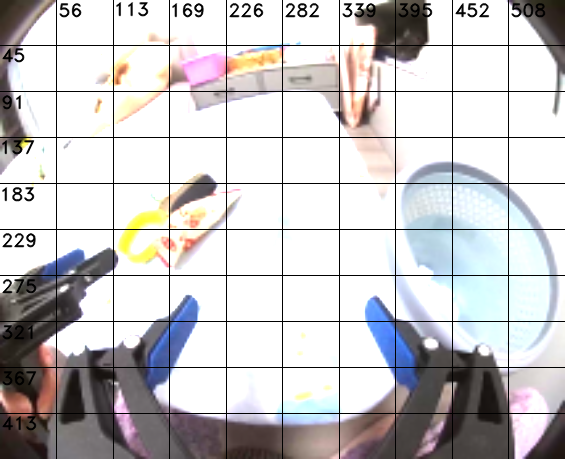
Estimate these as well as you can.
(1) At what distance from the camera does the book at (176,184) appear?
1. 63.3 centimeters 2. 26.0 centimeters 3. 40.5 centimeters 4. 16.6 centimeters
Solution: 2
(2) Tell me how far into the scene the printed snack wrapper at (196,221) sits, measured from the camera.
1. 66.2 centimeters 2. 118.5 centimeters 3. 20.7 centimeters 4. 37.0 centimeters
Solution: 3
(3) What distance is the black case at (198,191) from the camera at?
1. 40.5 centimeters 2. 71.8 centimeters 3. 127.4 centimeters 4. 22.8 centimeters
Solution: 4
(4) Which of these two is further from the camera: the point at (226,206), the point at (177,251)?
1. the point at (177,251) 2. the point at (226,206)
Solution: 2
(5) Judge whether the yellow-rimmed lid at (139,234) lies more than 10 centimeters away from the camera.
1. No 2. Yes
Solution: 2
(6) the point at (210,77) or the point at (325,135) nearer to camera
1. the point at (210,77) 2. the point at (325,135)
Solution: 2
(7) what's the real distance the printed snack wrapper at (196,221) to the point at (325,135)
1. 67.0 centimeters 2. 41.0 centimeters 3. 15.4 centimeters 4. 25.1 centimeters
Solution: 4
